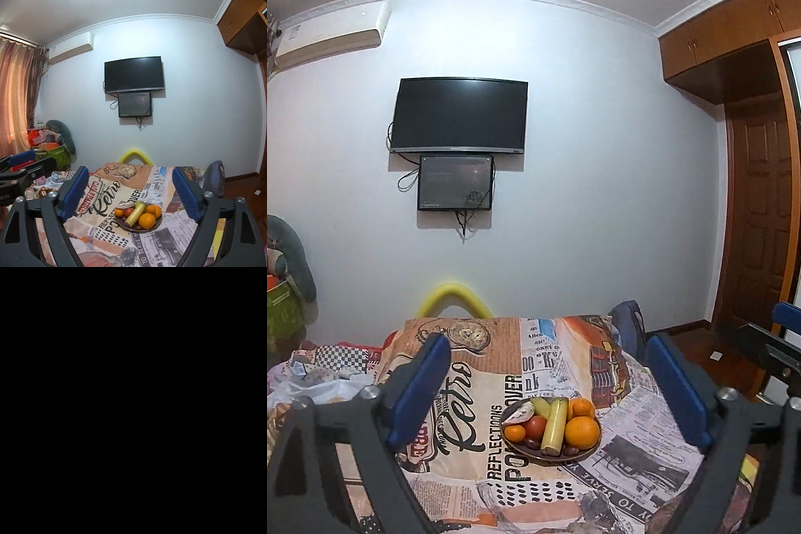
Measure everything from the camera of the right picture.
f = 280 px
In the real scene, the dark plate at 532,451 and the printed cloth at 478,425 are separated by 0.13 m, point to point.
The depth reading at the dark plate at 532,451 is 0.40 m.
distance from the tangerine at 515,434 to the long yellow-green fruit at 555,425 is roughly 0.07 m
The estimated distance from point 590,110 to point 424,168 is 1.04 m.
